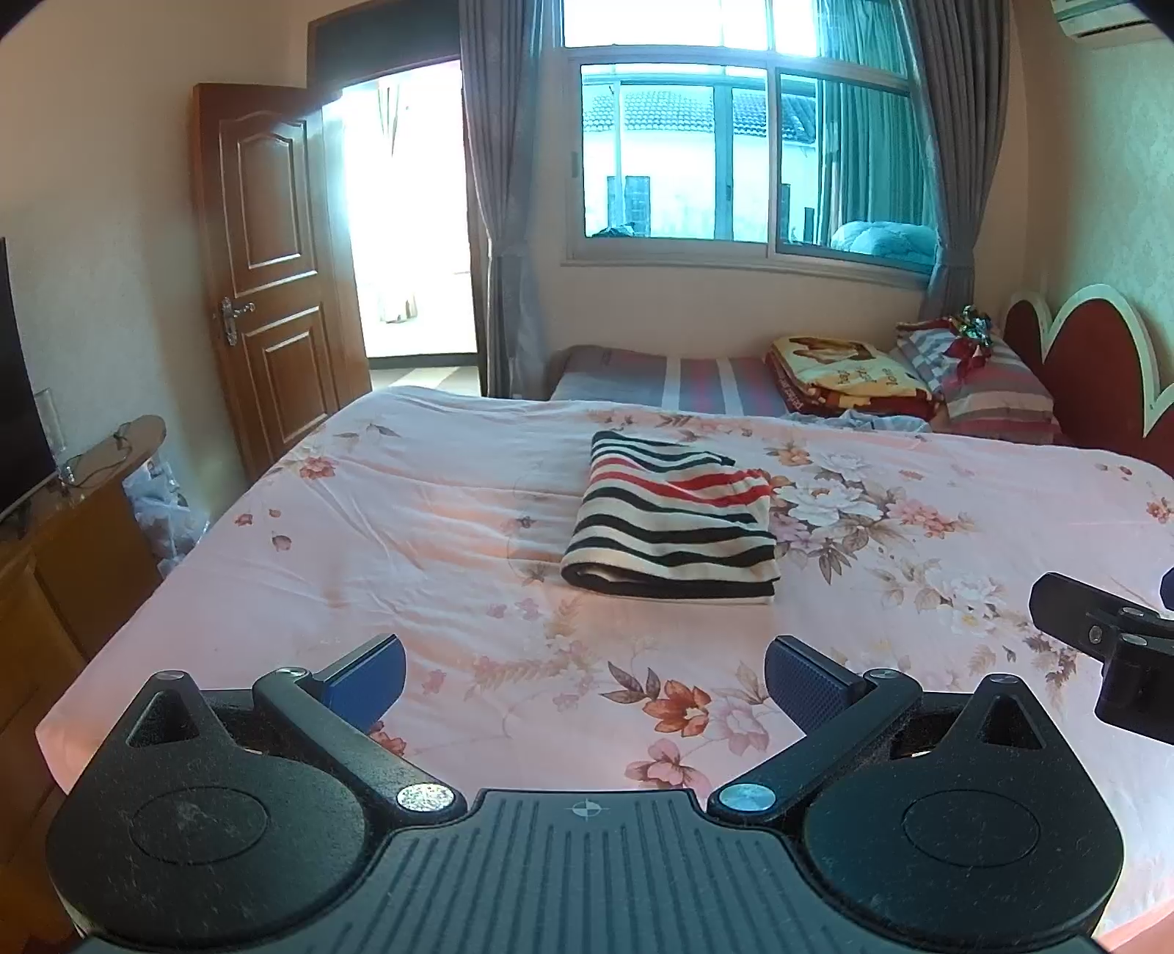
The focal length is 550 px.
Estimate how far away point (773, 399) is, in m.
1.791
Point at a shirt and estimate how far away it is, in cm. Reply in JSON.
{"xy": [670, 525], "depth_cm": 59.3}
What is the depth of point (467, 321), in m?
3.604
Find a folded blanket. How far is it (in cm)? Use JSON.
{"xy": [852, 376], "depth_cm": 164.8}
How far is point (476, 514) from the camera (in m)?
0.686
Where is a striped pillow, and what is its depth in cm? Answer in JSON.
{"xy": [990, 390], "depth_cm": 142.0}
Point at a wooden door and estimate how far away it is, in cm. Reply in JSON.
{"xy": [273, 264], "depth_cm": 192.3}
